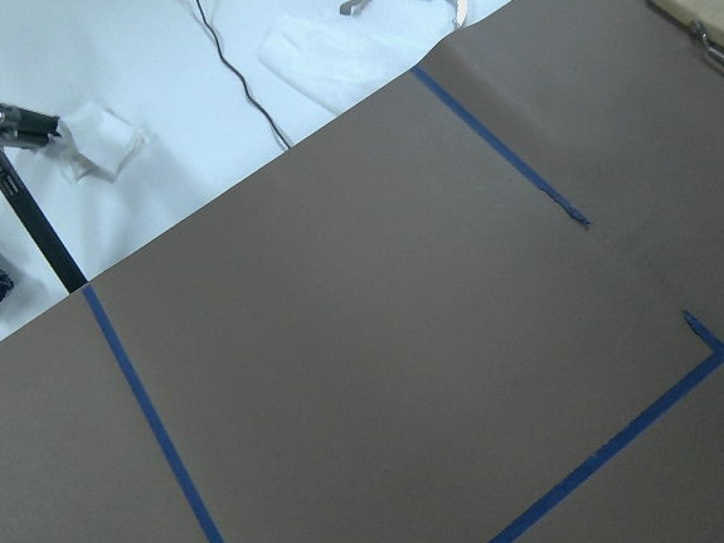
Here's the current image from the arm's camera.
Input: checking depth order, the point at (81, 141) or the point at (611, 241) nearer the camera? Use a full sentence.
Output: When the point at (81, 141) and the point at (611, 241) are compared by distance to the camera, the closer is the point at (611, 241).
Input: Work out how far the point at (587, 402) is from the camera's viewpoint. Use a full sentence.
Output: The camera is separated from the point at (587, 402) by 453 mm.
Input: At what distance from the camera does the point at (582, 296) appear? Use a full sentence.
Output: The distance from the camera to the point at (582, 296) is 488 mm.
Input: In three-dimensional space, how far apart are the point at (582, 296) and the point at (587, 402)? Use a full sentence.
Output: Going straight from the point at (582, 296) to the point at (587, 402) covers 87 mm.
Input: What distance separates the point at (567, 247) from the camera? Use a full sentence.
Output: The distance from the camera to the point at (567, 247) is 506 mm.
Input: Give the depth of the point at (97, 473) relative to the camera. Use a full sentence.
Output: The distance from the camera to the point at (97, 473) is 476 mm.
